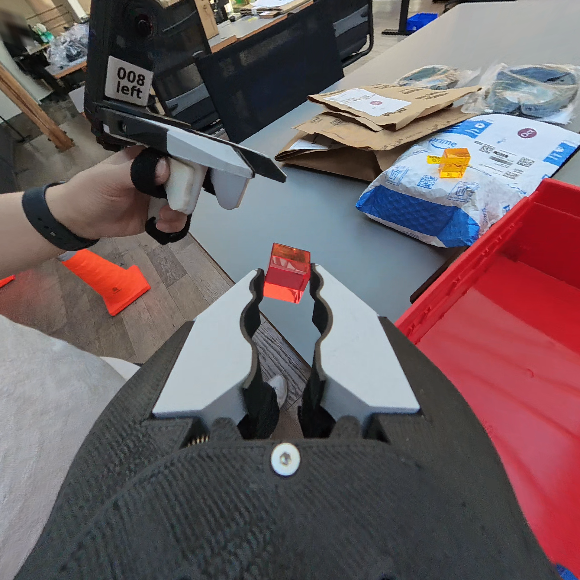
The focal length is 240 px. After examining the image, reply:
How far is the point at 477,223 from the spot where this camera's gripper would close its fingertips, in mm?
250

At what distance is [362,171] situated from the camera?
44.8 centimetres

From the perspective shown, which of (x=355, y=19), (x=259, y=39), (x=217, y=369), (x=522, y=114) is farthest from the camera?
(x=355, y=19)

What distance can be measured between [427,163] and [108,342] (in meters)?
1.820

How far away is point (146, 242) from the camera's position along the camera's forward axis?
1943 mm

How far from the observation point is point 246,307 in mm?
100

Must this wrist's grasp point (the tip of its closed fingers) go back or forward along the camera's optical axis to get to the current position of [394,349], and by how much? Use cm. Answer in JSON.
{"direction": "back", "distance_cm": 7.3}

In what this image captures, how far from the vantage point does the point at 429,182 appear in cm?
31.0

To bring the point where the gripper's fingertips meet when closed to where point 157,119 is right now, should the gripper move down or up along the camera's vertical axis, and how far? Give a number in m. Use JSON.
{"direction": "up", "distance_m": 0.129}

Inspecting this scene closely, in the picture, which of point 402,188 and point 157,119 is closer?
point 157,119

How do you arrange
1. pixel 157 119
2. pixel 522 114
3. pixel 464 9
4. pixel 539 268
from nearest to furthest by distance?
pixel 157 119 → pixel 539 268 → pixel 522 114 → pixel 464 9

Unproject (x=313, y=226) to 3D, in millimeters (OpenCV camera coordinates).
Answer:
(41, -112, 429)

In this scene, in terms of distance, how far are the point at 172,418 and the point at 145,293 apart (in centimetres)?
185.2

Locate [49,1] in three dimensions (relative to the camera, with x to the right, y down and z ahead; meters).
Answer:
(-4.137, -4.957, 4.184)

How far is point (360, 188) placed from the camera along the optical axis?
456 mm

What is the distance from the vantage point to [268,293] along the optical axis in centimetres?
14.9

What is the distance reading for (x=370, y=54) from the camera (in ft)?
9.618

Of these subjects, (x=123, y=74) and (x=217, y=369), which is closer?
(x=217, y=369)

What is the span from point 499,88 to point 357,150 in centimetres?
29.8

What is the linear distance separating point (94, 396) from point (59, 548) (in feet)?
0.813

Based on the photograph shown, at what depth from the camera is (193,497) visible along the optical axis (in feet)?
0.148

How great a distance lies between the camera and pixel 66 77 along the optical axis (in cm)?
286.2

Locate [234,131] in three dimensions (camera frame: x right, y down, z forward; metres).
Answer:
(-0.177, -0.504, 0.772)

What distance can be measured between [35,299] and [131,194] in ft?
8.064

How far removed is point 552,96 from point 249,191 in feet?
1.852

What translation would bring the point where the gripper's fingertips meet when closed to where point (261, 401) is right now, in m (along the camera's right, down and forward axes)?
(-0.089, 0.371, 0.632)
